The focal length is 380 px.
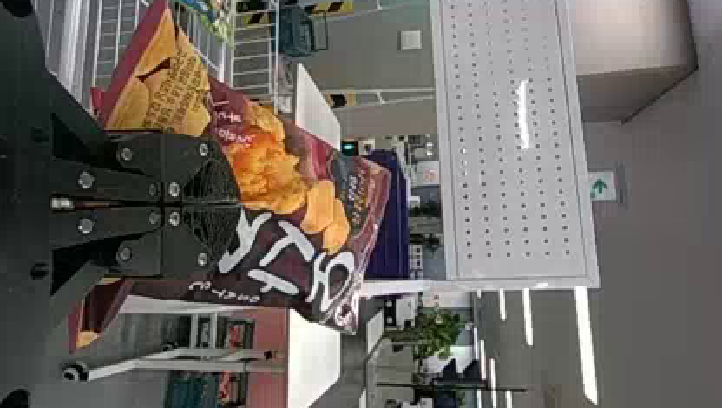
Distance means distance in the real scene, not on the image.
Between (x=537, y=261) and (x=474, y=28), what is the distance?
1.147 feet

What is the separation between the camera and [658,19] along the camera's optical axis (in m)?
2.046

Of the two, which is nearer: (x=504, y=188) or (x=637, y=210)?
(x=504, y=188)

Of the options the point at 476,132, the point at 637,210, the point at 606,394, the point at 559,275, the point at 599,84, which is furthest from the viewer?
the point at 606,394

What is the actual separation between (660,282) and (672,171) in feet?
2.367

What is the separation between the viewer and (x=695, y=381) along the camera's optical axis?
6.916 ft

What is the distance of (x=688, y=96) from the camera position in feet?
6.806

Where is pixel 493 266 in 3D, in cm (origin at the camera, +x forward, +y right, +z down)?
(49.4, 17.5, 8.2)

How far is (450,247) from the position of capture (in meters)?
0.512

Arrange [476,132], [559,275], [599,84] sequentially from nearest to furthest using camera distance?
[559,275], [476,132], [599,84]

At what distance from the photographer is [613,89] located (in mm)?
2269

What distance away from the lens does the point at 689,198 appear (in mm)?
2101

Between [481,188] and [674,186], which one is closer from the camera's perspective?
[481,188]

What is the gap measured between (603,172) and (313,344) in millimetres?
2657

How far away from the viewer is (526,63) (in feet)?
1.738

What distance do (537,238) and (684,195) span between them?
2343 millimetres

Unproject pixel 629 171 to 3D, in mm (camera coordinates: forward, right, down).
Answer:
(2724, 1977, -244)

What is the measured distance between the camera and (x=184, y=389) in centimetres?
160.1

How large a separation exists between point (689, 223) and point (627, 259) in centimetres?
72.3

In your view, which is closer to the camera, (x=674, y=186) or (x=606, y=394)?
(x=674, y=186)

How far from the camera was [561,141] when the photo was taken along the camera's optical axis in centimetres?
49.9

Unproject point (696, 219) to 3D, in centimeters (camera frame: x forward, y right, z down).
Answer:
(205.5, 187.2, 8.7)

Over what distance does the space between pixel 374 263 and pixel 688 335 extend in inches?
82.65
